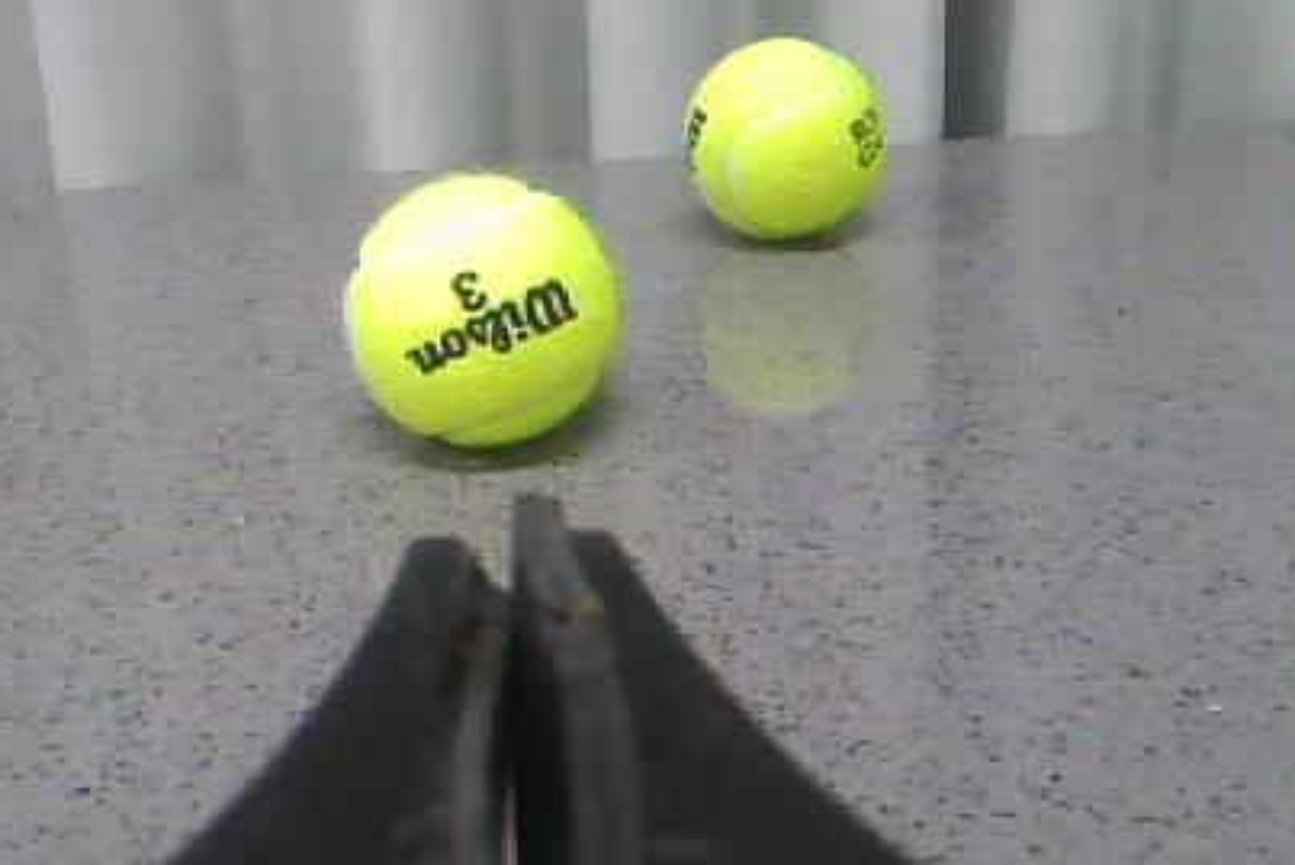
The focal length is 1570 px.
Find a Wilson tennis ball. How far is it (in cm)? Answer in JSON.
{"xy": [782, 117], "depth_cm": 51.0}
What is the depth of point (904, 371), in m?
0.426
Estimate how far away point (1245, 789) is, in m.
0.256
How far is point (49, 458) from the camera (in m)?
0.410
